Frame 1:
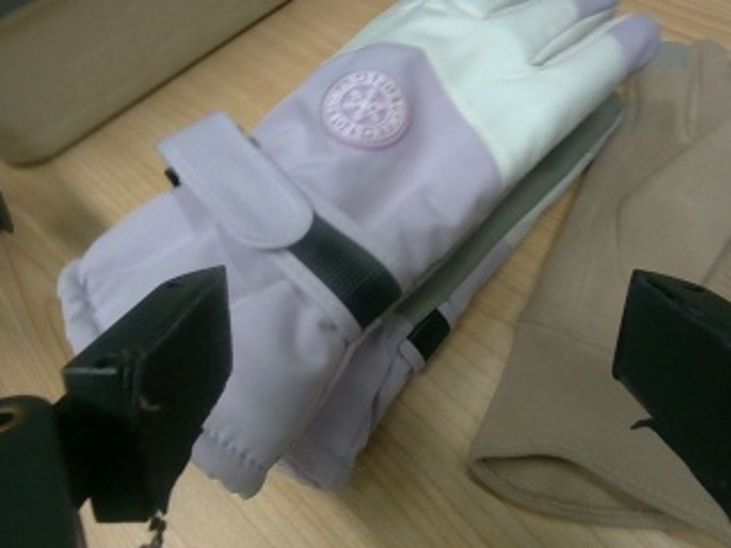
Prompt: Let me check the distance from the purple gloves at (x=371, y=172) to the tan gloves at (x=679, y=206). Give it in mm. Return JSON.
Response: {"result_mm": 126}

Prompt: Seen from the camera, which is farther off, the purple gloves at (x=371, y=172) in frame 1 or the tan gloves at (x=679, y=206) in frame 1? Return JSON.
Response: {"result": "tan gloves"}

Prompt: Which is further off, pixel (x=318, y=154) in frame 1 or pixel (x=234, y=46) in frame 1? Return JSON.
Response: {"result": "pixel (x=234, y=46) in frame 1"}

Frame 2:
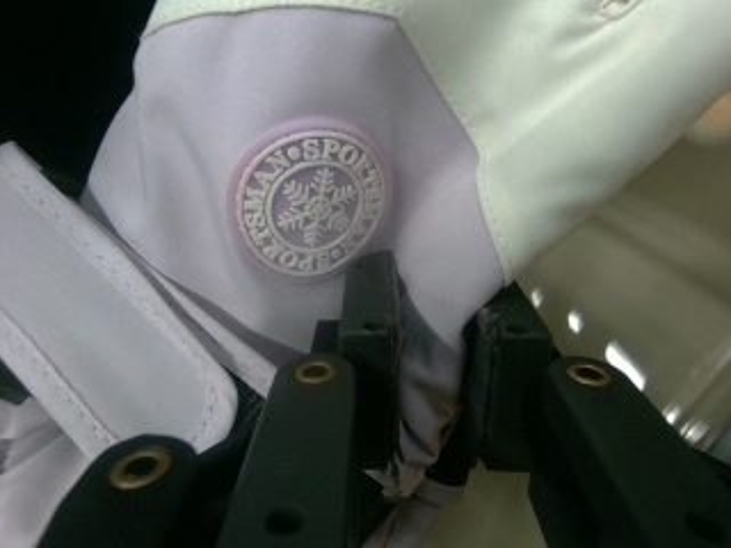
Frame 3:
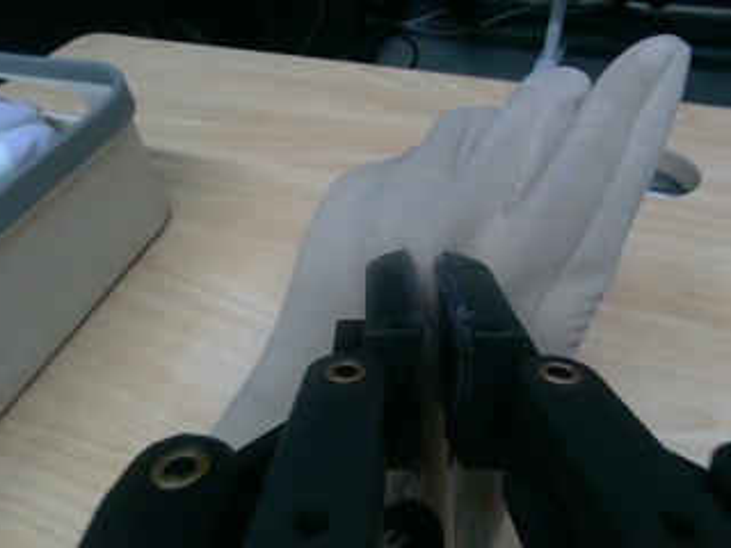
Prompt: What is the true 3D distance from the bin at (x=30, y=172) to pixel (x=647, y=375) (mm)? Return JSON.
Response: {"result_mm": 282}

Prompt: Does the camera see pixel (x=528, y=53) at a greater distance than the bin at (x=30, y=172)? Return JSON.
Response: {"result": true}

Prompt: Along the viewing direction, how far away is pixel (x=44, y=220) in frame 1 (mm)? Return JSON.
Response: {"result_mm": 261}

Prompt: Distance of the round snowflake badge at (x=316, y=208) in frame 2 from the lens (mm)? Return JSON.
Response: {"result_mm": 86}

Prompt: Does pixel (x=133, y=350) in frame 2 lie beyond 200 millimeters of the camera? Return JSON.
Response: {"result": false}

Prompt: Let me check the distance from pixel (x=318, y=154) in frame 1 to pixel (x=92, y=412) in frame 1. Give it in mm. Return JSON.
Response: {"result_mm": 111}

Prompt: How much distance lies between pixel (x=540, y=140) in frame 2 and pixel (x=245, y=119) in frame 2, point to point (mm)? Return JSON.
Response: {"result_mm": 48}

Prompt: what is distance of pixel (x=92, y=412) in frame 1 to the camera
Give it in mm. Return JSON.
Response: {"result_mm": 63}

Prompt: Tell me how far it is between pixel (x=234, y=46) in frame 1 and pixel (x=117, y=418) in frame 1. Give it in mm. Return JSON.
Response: {"result_mm": 314}

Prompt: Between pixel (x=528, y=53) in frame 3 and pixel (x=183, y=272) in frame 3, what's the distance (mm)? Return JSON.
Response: {"result_mm": 1629}

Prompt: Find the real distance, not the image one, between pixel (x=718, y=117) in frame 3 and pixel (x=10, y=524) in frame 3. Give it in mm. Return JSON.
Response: {"result_mm": 461}

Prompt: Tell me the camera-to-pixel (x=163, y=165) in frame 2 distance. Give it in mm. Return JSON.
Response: {"result_mm": 85}

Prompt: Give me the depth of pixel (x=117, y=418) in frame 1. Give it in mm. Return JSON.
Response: {"result_mm": 63}

